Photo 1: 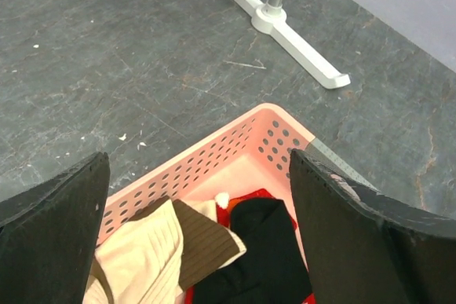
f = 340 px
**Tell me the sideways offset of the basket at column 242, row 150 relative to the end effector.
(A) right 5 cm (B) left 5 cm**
(A)

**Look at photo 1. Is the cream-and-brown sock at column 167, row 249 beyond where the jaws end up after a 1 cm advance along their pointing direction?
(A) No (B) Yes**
(B)

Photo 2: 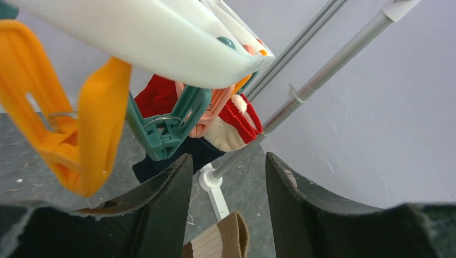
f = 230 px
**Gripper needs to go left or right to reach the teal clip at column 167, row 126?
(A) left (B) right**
(A)

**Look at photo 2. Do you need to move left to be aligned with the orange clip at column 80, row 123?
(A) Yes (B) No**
(A)

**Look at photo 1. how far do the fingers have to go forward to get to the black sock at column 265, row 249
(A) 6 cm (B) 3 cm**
(B)

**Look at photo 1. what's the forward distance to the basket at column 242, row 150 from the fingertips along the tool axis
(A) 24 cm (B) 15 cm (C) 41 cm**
(B)

